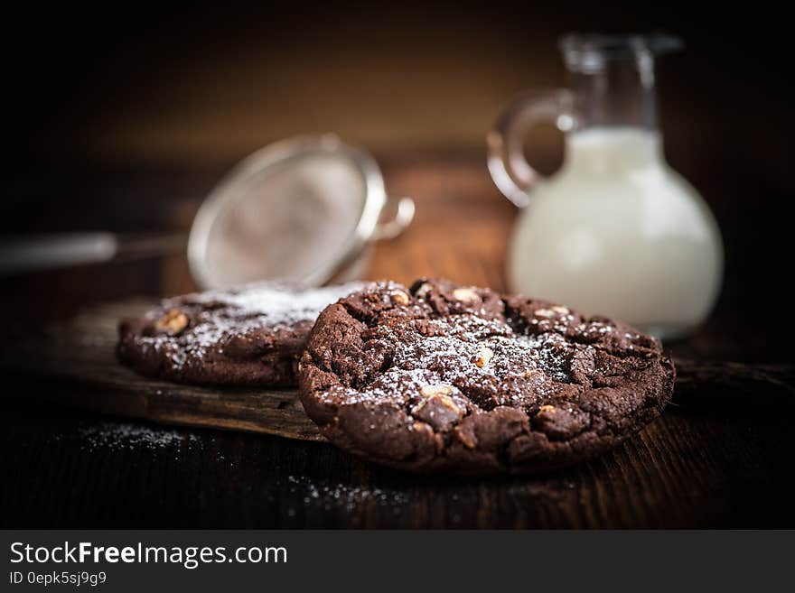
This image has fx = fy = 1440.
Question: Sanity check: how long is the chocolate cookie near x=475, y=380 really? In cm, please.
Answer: Roughly 9.2 centimetres at its longest.

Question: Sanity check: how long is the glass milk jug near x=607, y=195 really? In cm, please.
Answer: Roughly 10.0 centimetres at its longest.

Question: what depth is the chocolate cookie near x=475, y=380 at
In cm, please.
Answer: Looks like 35.6 centimetres.

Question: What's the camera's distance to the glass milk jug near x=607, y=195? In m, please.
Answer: Roughly 0.470 metres.

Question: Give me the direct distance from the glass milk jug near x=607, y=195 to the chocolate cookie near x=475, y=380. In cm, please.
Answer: About 13.6 centimetres, straight-line.

